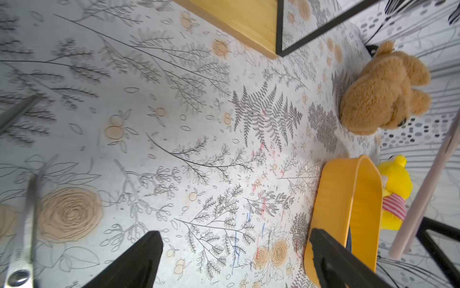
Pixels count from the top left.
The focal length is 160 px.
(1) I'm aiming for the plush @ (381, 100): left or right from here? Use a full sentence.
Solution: In this image, the plush @ (381, 100) sits on the gripper's right.
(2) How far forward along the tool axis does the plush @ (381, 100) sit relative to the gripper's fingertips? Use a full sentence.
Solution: Along the gripper's pointing direction, the plush @ (381, 100) lies ahead of the fingertips by 0.254 meters.
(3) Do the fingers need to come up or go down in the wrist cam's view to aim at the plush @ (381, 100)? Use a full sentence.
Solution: As shown by the wrist cam, the gripper reaches the plush @ (381, 100) in aim by moving up.
